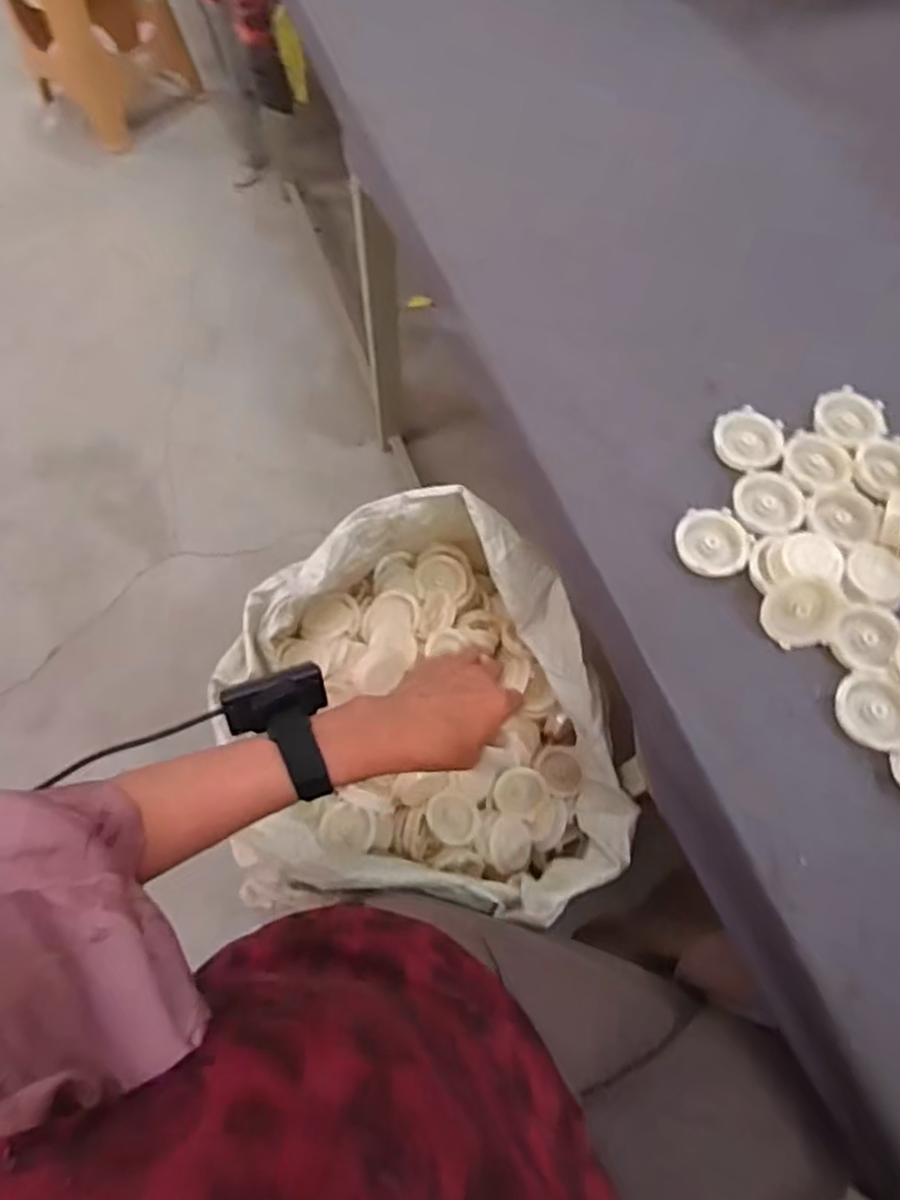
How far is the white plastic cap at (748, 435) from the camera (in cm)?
60.6
